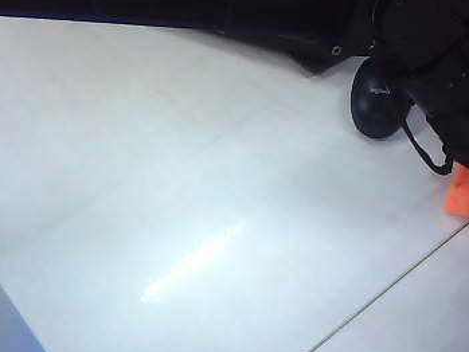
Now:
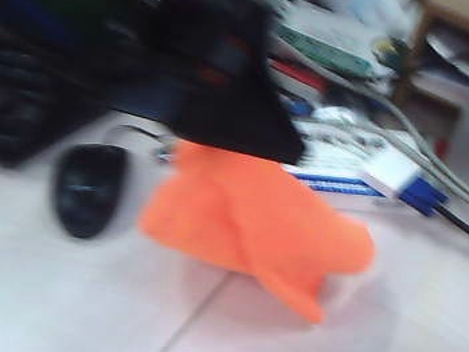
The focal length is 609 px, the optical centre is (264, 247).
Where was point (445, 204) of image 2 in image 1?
out of view
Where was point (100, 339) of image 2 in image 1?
[383, 224]
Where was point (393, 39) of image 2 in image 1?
out of view
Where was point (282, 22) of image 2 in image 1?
out of view
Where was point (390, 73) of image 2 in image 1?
out of view
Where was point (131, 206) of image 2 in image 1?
[418, 114]
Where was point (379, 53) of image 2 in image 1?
out of view
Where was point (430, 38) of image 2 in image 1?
out of view
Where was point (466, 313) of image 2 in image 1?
out of view
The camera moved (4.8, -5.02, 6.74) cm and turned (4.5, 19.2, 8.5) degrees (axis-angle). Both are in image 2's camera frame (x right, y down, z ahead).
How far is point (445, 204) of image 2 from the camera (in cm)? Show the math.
In image 1: out of view, so can't triangulate
Estimated depth ≈ 55.9 cm
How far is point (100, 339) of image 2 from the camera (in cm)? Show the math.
In image 1: (383, 224)
Lens distortion: small
Without the rotation = (383, 224) rotated by (-4.5, -19.2, -8.5) degrees = (176, 270)
Shift in x = 176 - 100 = 76 px
Pixels from centre = 176 - 264 = -88 px
Depth = (focal length × move right - pixels from centre × move ahead) / shift = (609 × 4.8 - (-88) × 6.74) / 76 = (2923.2 - (-593.12)) / 76 = 3516.32 / 76 = 46.3 cm
